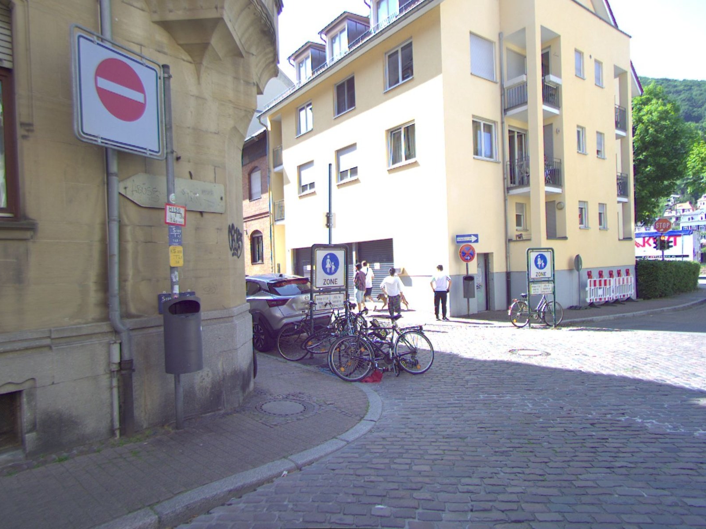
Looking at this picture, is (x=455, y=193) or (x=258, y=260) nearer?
(x=455, y=193)

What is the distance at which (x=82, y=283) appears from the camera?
3.90 metres

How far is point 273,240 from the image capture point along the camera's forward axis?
23.5 m

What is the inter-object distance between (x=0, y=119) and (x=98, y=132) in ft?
2.77

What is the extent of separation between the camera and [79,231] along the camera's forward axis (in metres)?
3.89

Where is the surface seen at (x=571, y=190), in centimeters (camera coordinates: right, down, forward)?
(819, -267, 1676)

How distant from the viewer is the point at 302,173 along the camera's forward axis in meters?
21.1

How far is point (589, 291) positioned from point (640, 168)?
3248cm

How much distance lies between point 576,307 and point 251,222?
1759cm

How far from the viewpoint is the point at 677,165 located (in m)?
41.9

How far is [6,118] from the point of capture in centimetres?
367

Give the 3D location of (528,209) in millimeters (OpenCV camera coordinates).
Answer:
(6091, -1849, 15431)

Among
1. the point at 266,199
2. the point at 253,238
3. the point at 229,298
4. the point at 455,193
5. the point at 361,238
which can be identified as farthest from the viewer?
the point at 253,238

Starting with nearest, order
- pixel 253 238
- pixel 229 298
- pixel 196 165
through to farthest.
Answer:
pixel 196 165
pixel 229 298
pixel 253 238

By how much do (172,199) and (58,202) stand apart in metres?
1.01

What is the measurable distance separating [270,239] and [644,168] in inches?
1444

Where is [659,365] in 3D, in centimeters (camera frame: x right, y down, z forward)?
(456, 144, 668)

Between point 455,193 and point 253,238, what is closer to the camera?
point 455,193

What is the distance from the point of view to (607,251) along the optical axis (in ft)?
61.3

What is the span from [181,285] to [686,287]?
2610 cm

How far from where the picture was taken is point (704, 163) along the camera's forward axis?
37525mm

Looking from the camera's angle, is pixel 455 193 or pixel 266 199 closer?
pixel 455 193

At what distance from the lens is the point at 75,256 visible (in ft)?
12.6
